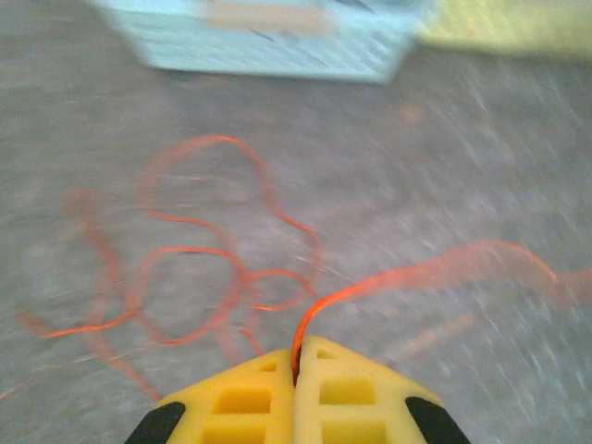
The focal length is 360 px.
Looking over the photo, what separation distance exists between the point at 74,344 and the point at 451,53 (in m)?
0.377

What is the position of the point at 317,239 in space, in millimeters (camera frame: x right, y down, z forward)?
(20, 12, 276)

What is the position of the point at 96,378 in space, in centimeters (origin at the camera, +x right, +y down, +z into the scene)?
(-13.5, 10.8, 25.0)

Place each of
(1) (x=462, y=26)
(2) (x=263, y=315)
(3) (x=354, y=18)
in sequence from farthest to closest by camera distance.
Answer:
(1) (x=462, y=26)
(2) (x=263, y=315)
(3) (x=354, y=18)

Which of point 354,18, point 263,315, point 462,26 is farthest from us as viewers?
point 462,26

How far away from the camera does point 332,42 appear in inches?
9.76

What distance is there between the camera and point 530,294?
0.274 m

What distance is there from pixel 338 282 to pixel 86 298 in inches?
7.19

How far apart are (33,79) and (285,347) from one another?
0.290m

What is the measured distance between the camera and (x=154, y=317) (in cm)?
26.0

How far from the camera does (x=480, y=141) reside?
29.7cm

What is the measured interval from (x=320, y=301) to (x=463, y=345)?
0.110 meters

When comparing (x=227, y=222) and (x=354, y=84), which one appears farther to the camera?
(x=354, y=84)

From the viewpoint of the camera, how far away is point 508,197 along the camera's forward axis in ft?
0.946

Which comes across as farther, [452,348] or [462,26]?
[462,26]

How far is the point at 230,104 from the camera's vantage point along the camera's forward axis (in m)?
0.293

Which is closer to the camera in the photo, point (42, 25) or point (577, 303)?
point (577, 303)

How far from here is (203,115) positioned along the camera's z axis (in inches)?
11.44

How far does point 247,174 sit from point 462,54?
0.702ft

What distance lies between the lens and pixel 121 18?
23.0 centimetres

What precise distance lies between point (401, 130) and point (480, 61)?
9.9 centimetres

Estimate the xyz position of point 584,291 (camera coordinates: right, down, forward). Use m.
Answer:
(0.224, 0.053, 0.276)

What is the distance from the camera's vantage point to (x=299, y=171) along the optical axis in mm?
285
